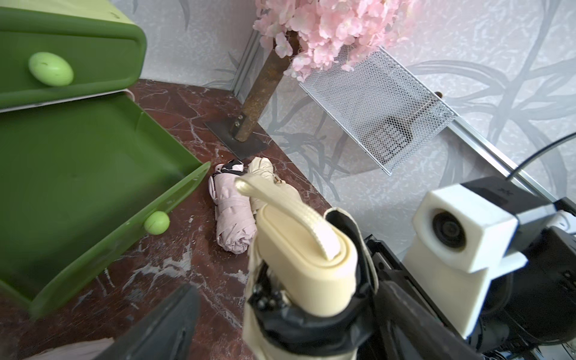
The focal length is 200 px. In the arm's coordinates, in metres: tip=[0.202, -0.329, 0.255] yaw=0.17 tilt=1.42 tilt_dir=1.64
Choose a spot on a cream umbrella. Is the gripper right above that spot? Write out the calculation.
Cream umbrella: at (303, 249)
Going straight down, the gripper lands at: (287, 293)
Gap right in the picture ≈ -0.011 m (measured parallel to the ground, though from here the point appears right of the landing spot)
Gap up in the picture ≈ 0.001 m
Picture right, in the arm's axes = (cos(yaw), sin(yaw)) = (cos(0.17), sin(0.17)) = (0.986, 0.169)
Picture up, in the arm's axes = (-sin(yaw), cos(yaw)) = (-0.169, 0.986)
Move = gap right · picture right + gap up · picture up = -0.011 · (0.986, 0.169) + 0.001 · (-0.169, 0.986) = (-0.011, -0.001) m
Goal = tip + move = (0.202, -0.329) + (-0.011, -0.001) = (0.191, -0.330) m
Length of the move = √((-0.011)² + (-0.001)²) = 0.011 m
Lined up (within 0.02 m)? 0.011 < 0.02, so yes
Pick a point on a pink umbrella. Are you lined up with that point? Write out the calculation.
Pink umbrella: at (232, 215)
Going straight down, the gripper lands at: (287, 293)
Gap right in the picture ≈ 0.009 m (measured parallel to the ground, though from here the point appears left of the landing spot)
Gap up in the picture ≈ 0.198 m
Picture right, in the arm's axes = (cos(yaw), sin(yaw)) = (cos(0.17), sin(0.17)) = (0.986, 0.169)
Picture up, in the arm's axes = (-sin(yaw), cos(yaw)) = (-0.169, 0.986)
Move = gap right · picture right + gap up · picture up = 0.009 · (0.986, 0.169) + 0.198 · (-0.169, 0.986) = (-0.025, 0.197) m
Goal = tip + move = (0.202, -0.329) + (-0.025, 0.197) = (0.177, -0.132) m
Length of the move = √((-0.025)² + 0.197²) = 0.199 m
Lined up (within 0.02 m)? 0.199 ≥ 0.02, so no
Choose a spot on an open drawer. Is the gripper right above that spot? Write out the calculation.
Open drawer: at (77, 175)
Going straight down, the gripper lands at: (287, 293)
Gap right in the picture ≈ -0.182 m
Gap up in the picture ≈ 0.145 m
Picture right, in the arm's axes = (cos(yaw), sin(yaw)) = (cos(0.17), sin(0.17)) = (0.986, 0.169)
Picture up, in the arm's axes = (-sin(yaw), cos(yaw)) = (-0.169, 0.986)
Move = gap right · picture right + gap up · picture up = -0.182 · (0.986, 0.169) + 0.145 · (-0.169, 0.986) = (-0.204, 0.112) m
Goal = tip + move = (0.202, -0.329) + (-0.204, 0.112) = (-0.002, -0.217) m
Length of the move = √((-0.204)² + 0.112²) = 0.233 m
Lined up (within 0.02 m)? 0.233 ≥ 0.02, so no
